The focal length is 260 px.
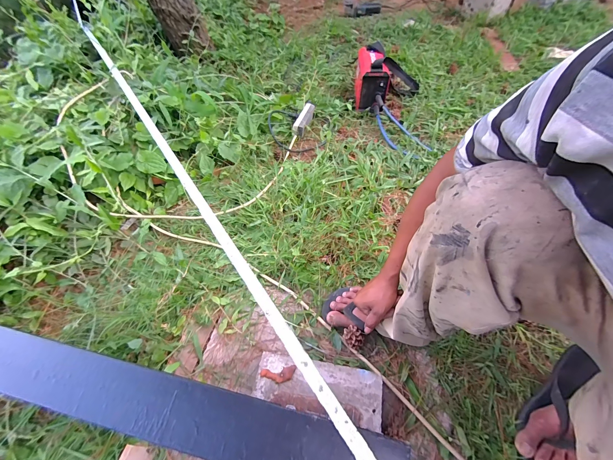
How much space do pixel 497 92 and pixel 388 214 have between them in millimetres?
931

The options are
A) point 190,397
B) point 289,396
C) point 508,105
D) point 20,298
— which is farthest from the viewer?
point 20,298

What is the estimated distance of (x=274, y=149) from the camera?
1.052 metres

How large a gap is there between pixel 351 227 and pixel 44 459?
0.790m

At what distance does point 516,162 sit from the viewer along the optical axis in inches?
9.16

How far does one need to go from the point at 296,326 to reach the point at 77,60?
1.469 meters

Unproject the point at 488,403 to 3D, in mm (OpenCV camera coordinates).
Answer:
(379, 360, 547)

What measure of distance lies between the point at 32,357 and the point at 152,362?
0.194 metres

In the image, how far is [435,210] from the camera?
11.23 inches

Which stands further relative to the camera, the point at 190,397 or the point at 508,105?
the point at 190,397

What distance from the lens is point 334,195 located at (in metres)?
0.816

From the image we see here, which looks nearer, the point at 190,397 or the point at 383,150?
the point at 190,397

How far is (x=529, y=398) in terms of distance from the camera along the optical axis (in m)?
0.541

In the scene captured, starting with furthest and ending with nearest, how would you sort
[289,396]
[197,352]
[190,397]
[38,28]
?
[38,28], [197,352], [289,396], [190,397]

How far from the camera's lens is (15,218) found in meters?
0.745

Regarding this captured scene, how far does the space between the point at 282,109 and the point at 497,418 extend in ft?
3.882

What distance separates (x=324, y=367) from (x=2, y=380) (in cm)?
50.5

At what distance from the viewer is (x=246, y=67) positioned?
1458 mm

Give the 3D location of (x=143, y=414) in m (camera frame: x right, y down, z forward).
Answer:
(-0.225, 0.255, 0.363)

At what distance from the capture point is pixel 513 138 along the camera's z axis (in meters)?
0.223

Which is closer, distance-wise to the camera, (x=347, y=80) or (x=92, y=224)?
(x=92, y=224)

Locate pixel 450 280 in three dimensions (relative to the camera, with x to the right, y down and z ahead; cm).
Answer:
(16.4, 5.8, 30.0)

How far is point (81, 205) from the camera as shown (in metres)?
0.728
